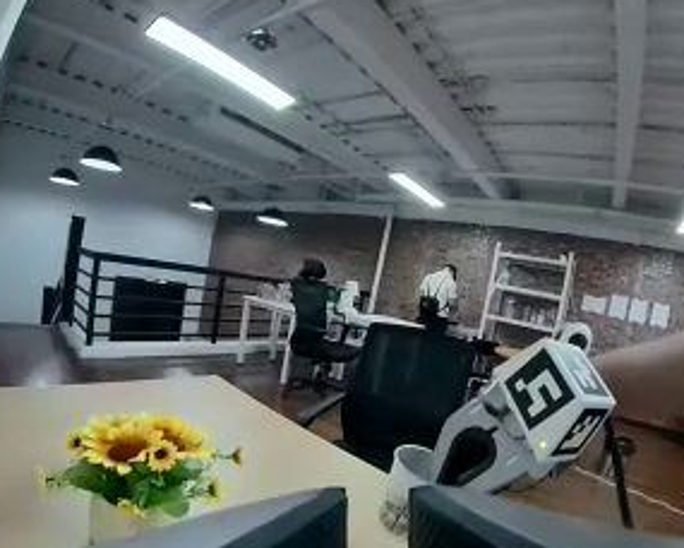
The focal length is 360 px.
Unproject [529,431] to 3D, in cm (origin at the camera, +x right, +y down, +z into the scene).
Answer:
(14.9, 12.5, 25.2)

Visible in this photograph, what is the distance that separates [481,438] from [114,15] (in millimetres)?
3563

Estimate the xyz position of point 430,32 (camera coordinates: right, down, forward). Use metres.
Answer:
(0.610, -1.731, 2.296)

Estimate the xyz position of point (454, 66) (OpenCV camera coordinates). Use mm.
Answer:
(863, -1642, 2570)

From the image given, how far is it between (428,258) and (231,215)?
298.8cm

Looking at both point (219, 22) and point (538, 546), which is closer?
point (538, 546)

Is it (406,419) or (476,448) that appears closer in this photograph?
(476,448)

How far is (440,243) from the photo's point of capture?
4948 mm

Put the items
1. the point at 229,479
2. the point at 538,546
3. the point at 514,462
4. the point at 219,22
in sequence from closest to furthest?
the point at 538,546 < the point at 514,462 < the point at 229,479 < the point at 219,22

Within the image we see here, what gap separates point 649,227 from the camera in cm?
375.9

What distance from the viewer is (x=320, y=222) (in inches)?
217.58

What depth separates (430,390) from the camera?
1233 millimetres

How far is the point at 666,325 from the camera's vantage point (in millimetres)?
3423

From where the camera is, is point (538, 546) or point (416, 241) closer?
point (538, 546)

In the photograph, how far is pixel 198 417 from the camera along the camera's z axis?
0.704 meters

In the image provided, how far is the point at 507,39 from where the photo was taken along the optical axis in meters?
2.139

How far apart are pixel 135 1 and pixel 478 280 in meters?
4.686

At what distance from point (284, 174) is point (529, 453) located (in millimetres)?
5093

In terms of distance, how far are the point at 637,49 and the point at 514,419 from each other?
8.232 feet

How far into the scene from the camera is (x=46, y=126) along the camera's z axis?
3643 millimetres

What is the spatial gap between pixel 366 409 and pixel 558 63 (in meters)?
2.644

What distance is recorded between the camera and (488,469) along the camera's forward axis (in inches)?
11.16

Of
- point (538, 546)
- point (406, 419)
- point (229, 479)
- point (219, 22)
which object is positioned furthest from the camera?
point (219, 22)
